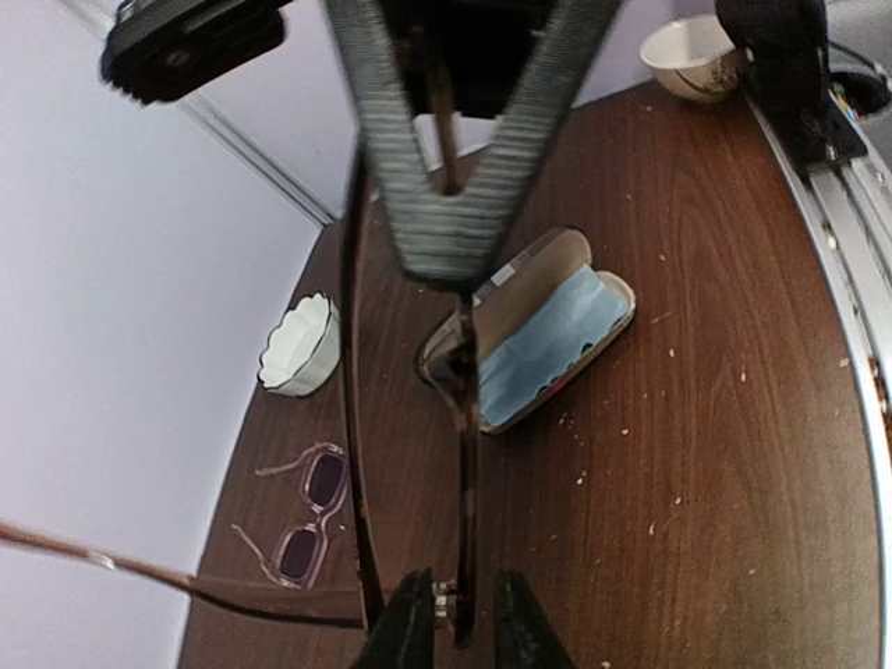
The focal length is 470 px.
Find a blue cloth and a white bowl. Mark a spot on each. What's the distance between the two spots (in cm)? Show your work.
Blue cloth: pixel (580, 312), depth ≈ 34.8 cm
White bowl: pixel (691, 73), depth ≈ 35.5 cm
Offset across the image ≈ 26.7 cm
Depth offset = 35.5 - 34.8 = 0.7 cm
Straight-line distance = √(offset across the image² + depth offset²) = √(26.7² + 0.7²) = 26.7 cm
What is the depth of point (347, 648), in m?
0.33
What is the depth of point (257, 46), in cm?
11.3
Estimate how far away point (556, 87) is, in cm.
7.3
